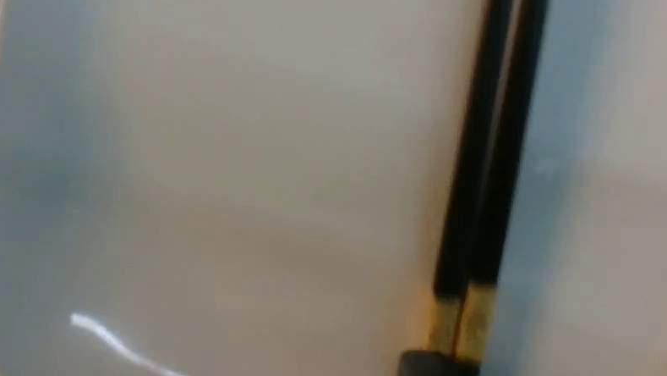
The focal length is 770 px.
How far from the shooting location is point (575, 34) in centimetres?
18.1

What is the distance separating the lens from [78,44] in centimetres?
19.3

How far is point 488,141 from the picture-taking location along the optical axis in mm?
185

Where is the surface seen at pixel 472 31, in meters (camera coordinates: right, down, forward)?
(0.033, -0.037, 0.184)

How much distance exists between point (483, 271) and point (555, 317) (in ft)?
0.068

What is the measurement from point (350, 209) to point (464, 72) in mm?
43

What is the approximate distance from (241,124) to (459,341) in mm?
77

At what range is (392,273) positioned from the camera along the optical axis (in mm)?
194

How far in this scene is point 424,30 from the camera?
185 millimetres

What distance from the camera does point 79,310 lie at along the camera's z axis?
0.669 ft

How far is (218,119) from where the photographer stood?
0.193m

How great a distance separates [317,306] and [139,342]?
0.050 metres

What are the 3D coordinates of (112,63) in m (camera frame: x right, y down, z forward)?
(-0.056, -0.032, 0.194)

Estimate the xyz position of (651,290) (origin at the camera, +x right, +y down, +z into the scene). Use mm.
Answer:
(75, 25, 188)

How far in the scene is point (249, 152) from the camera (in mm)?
193

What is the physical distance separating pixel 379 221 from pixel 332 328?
1.21 inches

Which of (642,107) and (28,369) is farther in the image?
(28,369)

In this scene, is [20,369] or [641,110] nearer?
[641,110]

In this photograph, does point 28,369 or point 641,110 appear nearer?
point 641,110

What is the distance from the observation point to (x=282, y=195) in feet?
0.636
